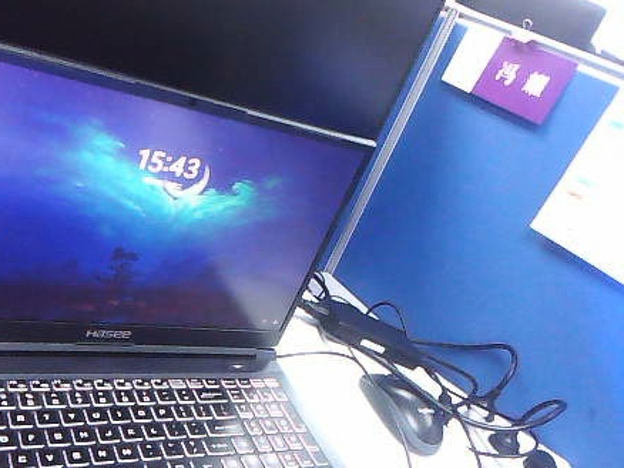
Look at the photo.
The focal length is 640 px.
In a photo editor, should I drag the black laptop right or left to bring it horizontally closer to the mouse? Right
In a top-bottom mirrored copy of this photo, which side shows the mouse, left or right? Right
Compared with panning left, does panning the camera right carry more or less chance of the black laptop blocking the middle of the view? Less
